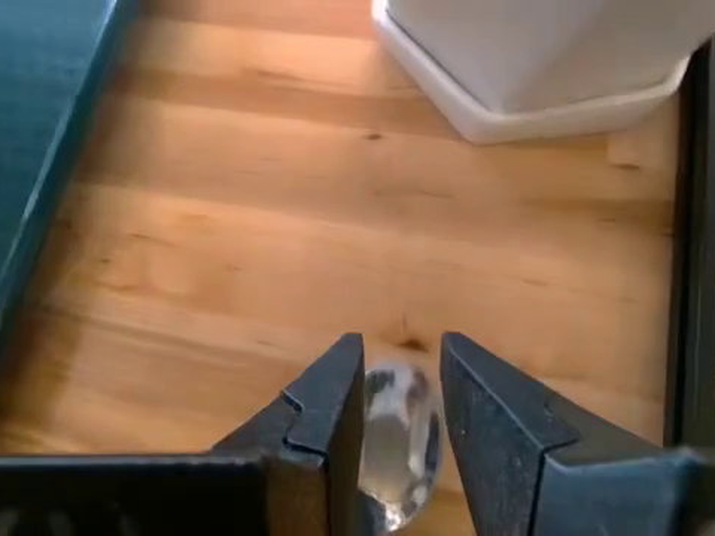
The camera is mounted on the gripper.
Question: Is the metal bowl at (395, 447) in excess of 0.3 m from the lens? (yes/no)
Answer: no

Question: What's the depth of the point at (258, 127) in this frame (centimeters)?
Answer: The camera is 21.8 cm from the point at (258, 127).

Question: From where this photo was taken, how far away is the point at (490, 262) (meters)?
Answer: About 0.192 m.

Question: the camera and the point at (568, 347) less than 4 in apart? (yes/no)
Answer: no

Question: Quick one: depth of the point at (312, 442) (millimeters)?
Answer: 60 mm.

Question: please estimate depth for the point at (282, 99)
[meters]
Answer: Roughly 0.220 m.

